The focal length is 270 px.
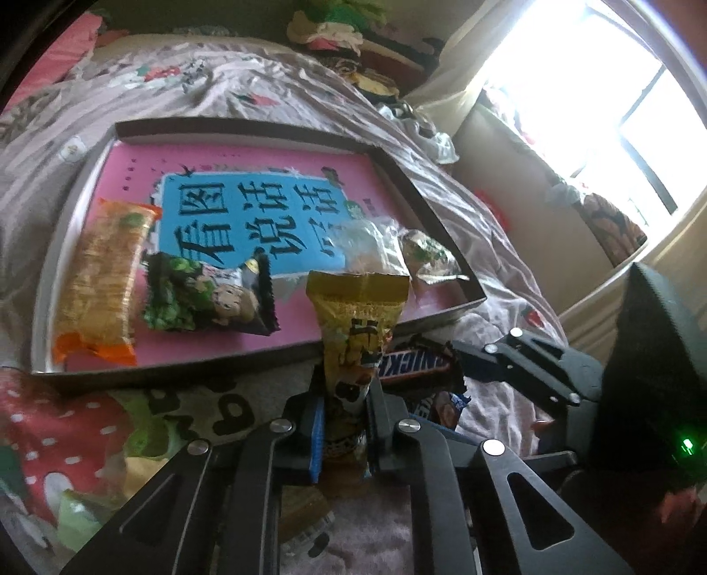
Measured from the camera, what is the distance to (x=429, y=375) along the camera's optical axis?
0.436 ft

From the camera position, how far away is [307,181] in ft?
0.775

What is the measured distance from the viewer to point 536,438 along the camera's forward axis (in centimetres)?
18.9

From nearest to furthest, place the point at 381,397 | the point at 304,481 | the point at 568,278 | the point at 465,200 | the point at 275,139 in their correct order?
the point at 304,481, the point at 381,397, the point at 275,139, the point at 465,200, the point at 568,278

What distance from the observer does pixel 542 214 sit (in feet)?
3.855

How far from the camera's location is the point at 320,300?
0.100 m

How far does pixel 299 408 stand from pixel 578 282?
1.597 m

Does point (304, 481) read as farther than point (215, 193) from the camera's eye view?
No

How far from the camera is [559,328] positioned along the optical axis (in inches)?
13.13

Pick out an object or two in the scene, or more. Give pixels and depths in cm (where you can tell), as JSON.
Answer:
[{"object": "shallow grey-walled cardboard tray", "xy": [80, 208]}, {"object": "tall yellow foil snack packet", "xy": [358, 336], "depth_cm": 9.6}, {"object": "long orange wafer packet", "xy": [102, 283]}]

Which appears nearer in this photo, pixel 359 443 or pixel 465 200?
pixel 359 443

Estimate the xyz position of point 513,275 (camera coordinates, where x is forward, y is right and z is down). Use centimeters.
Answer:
(34.9, 24.5, -4.0)

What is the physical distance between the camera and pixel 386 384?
0.130m

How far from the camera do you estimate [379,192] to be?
10.87 inches

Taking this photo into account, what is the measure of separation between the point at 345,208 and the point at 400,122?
1.304 metres

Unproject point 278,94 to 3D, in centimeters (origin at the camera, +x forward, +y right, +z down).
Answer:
(37.7, -12.6, -37.7)

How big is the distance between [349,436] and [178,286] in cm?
10.2

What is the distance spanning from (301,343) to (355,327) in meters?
0.033
